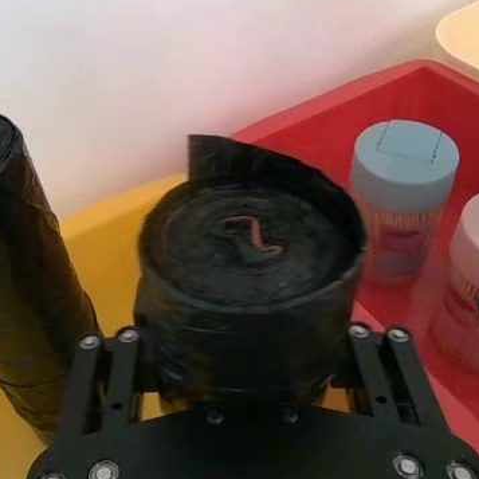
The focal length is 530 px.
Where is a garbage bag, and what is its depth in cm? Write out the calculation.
Location: (246, 264)
Edge pixels: (223, 406), (267, 149)
Apparent size = √((267 - 223)² + (406 - 149)²) = 261 px
Real size ≈ 6.3 cm
Distance = focal length · real size / apparent size = 530 · 6.3 / 261 = 12.8 cm
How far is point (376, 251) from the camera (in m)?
0.279
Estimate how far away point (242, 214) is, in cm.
12.6
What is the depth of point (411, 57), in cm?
39.4
